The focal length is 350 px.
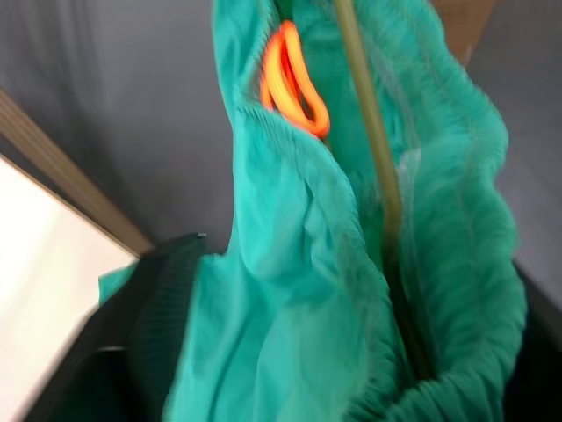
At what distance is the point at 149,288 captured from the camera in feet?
0.235

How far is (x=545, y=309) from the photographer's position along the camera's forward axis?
0.208ft

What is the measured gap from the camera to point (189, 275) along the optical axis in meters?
0.089

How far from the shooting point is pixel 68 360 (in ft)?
0.207

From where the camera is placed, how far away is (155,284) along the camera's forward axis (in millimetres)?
73

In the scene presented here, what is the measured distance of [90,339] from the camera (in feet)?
0.210

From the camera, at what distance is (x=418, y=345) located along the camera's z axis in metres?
0.068
